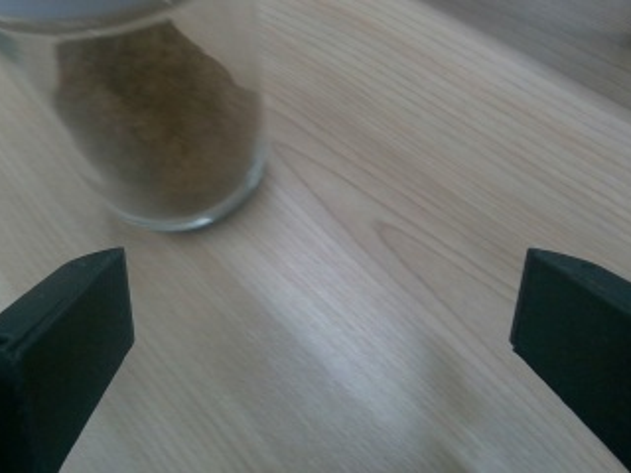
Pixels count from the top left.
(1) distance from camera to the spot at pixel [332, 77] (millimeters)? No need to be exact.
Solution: I'd estimate 187 millimeters.
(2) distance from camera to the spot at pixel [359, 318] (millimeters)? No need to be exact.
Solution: I'd estimate 136 millimeters.
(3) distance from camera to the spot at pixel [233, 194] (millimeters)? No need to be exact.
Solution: I'd estimate 149 millimeters.
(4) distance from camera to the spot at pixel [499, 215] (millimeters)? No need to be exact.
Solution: I'd estimate 156 millimeters.
